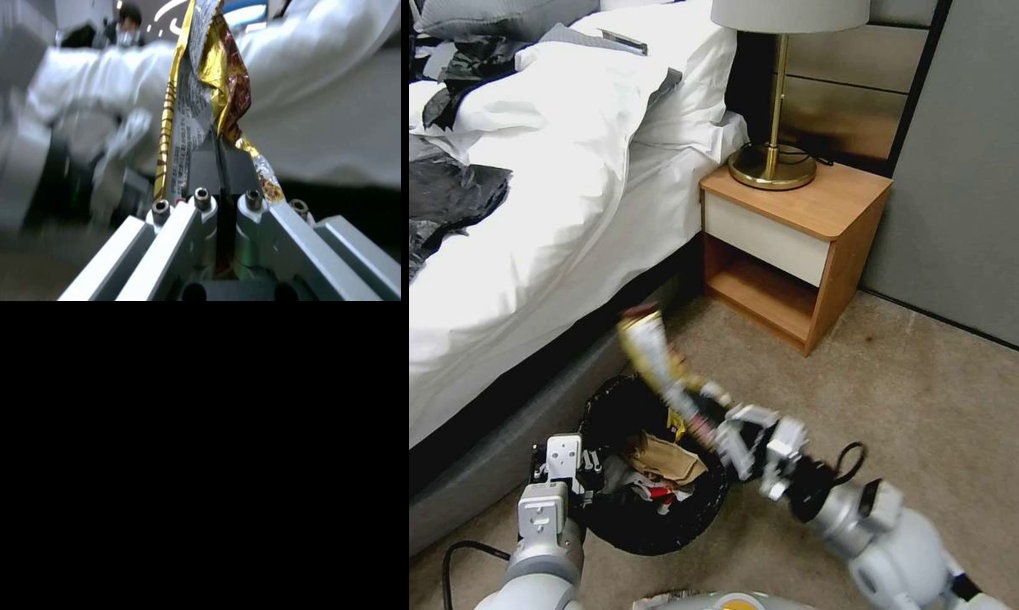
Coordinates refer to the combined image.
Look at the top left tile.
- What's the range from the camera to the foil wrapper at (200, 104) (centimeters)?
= 14.9
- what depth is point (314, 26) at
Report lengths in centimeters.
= 36.0
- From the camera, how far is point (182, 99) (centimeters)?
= 15.4
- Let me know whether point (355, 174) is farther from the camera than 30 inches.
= No
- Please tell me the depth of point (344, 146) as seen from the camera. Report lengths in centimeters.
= 40.6
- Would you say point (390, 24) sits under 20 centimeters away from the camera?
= No
